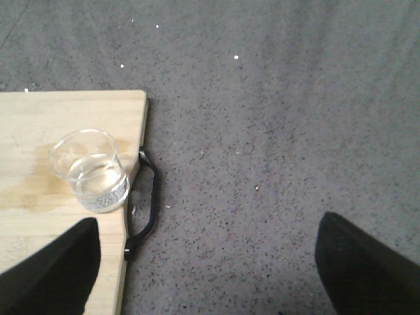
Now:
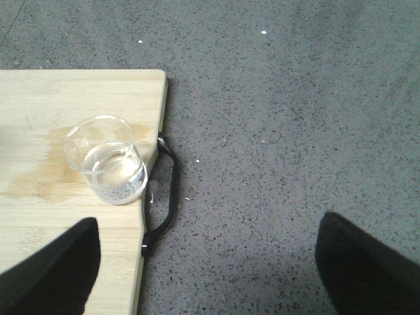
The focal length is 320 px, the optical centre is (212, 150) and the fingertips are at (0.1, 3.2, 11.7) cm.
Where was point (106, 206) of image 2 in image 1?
[90, 214]
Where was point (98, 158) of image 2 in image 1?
[83, 169]
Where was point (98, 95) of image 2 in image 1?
[81, 114]
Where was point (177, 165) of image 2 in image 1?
[158, 176]
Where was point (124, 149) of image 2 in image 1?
[107, 160]
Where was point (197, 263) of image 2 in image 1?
[177, 265]
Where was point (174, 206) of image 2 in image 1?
[155, 213]
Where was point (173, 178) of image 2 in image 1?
[154, 188]
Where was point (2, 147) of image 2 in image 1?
out of view
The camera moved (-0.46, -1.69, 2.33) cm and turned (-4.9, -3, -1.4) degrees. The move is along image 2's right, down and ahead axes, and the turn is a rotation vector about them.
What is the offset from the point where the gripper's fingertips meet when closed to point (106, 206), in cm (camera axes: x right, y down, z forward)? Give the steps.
In image 1: (90, 214)
Lens distortion: small
Without the rotation = (90, 214) rotated by (4.9, 3, 1.4) degrees = (109, 182)
Disparity in y = 182 − 206 = -24 px
Pixels from centre = 182 − 150 = 32 px
Depth = (focal length × move down − pixels from centre × move ahead) / disparity = (320 × (-1.69) − 32 × 2.33) / (-24) = (-540.8 − 74.56) / (-24) = -615.36 / (-24) = 25.6 cm
Right of the camera = (x − centre x) × depth / focal length = (106 − 212) × 25.6 / 320 = -8.5 cm
Down from the camera = (y − centre y) × depth / focal length = (206 − 150) × 25.6 / 320 = 4.5 cm
Offset = (right, down, depth) − fingertips = (-8.5, 4.5, 25.6) − (0.1, 3.2, 11.7) = (-8.6, 1.3, 13.9) cm
Between the fingers? no
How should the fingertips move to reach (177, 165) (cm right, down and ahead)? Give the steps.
In image 1: (158, 176)
Lens distortion: small
Without the rotation = (158, 176) rotated by (4.9, 3, 1.4) degrees = (175, 147)
Disparity in y = 147 − 165 = -18 px
Pixels from centre = 147 − 150 = -3 px
Depth = (focal length × move down − pixels from centre × move ahead) / disparity = (320 × (-1.69) − (-3) × 2.33) / (-18) = (-540.8 − (-6.99)) / (-18) = -533.81 / (-18) = 29.7 cm
Right of the camera = (x − centre x) × depth / focal length = (177 − 212) × 29.7 / 320 = -3.2 cm
Down from the camera = (y − centre y) × depth / focal length = (165 − 150) × 29.7 / 320 = 1.4 cm
Offset = (right, down, depth) − fingertips = (-3.2, 1.4, 29.7) − (0.1, 3.2, 11.7) = (-3.3, -1.8, 18.0) cm
Between the fingers? no
